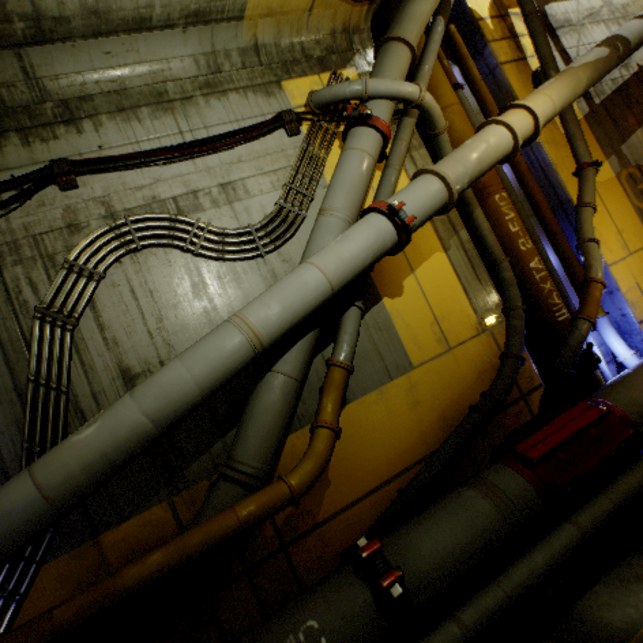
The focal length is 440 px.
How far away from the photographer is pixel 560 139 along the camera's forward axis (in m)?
7.96

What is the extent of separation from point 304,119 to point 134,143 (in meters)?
2.35

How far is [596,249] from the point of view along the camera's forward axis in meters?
6.88

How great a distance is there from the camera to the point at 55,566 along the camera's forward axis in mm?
4162

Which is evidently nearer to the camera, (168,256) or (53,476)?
(53,476)

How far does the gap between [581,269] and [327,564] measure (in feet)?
19.9

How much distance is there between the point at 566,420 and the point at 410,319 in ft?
7.00

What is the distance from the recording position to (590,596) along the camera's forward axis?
3.93 m

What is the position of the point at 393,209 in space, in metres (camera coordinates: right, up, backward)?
(0.75, 1.21, -4.65)

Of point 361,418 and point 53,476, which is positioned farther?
point 361,418

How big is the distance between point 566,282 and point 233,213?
5.97 metres

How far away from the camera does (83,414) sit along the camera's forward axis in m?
4.47

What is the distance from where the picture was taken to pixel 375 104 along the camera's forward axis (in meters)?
5.70

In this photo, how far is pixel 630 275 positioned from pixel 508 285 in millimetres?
2908

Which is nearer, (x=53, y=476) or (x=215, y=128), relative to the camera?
(x=53, y=476)

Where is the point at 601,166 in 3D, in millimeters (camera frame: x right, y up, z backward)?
(5088, 2858, -8192)

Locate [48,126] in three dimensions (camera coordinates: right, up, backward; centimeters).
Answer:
(-325, 233, -484)

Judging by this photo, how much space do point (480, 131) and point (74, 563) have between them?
269 inches

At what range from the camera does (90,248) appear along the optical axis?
4694 mm

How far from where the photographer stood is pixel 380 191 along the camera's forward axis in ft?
19.4

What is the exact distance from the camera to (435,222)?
659cm

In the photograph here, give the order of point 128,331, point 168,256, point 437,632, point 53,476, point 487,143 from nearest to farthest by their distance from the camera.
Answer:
point 53,476 < point 437,632 < point 128,331 < point 168,256 < point 487,143

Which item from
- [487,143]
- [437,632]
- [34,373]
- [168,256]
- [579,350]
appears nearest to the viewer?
[437,632]
